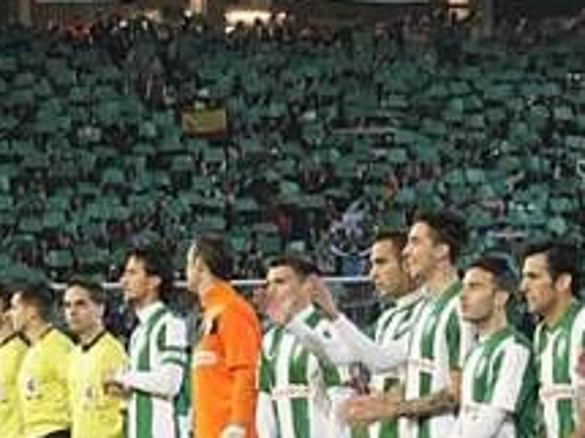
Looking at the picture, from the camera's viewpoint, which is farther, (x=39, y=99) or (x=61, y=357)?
(x=39, y=99)

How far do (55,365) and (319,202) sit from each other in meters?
32.2

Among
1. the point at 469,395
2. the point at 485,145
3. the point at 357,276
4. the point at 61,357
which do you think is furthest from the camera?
the point at 485,145

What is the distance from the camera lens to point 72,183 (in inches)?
1965

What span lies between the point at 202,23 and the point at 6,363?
37.2m

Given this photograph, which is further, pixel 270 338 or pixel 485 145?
pixel 485 145

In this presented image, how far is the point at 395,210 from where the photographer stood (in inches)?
1998

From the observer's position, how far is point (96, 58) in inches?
2102

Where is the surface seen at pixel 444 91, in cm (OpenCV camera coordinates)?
(286, -240, 5562)

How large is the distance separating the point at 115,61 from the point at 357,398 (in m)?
38.4

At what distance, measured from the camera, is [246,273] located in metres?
47.3

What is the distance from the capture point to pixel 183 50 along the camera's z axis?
178ft

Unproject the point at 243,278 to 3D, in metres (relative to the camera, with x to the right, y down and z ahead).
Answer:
(-0.78, 0.95, 46.87)

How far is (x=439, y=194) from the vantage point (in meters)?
51.8

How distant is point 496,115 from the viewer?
55.4 metres

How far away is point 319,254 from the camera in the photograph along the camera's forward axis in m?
47.7

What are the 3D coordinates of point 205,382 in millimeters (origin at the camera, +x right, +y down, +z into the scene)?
(-495, 928, 16771)

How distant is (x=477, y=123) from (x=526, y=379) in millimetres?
40272

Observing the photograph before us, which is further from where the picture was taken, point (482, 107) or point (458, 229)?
point (482, 107)

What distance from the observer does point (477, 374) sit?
14.8 metres

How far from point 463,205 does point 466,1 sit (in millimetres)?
8980

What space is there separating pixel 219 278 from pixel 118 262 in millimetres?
30201

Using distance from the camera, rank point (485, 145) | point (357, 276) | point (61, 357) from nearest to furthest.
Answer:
point (61, 357) → point (357, 276) → point (485, 145)
